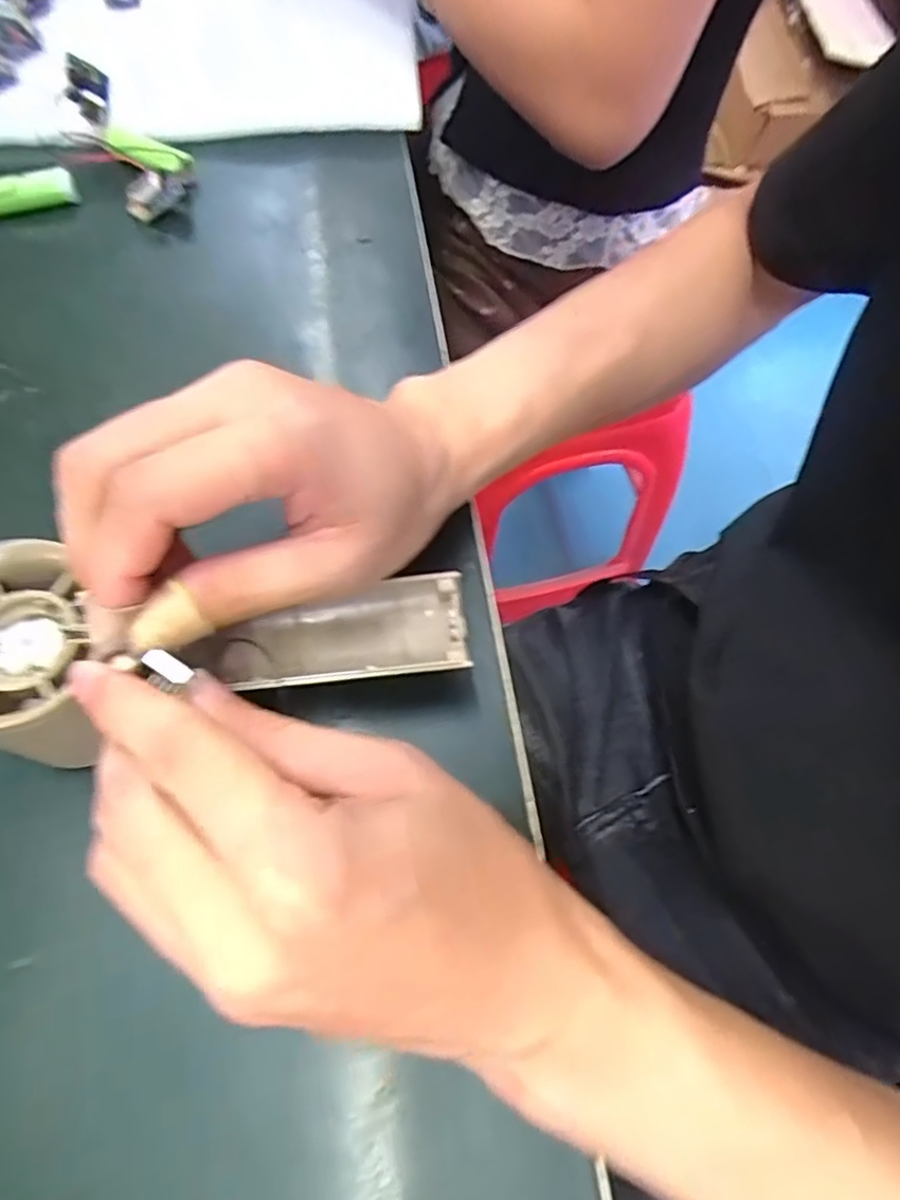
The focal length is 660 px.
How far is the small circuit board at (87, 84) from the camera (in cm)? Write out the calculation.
Opposite edges: (67, 53), (105, 124)
True size ≈ 4.1 cm
Size in pixels = √((105 - 67)² + (124 - 53)²) = 81 px
Depth = focal length × true size / size in pixels = 660 × 4.1 / 81 = 33.4 cm
